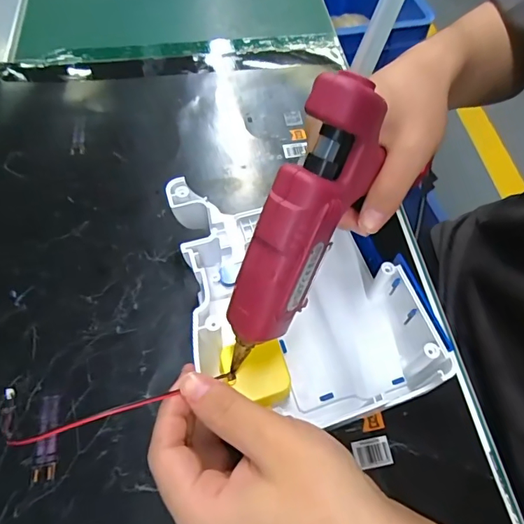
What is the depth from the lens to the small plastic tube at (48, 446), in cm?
27.4
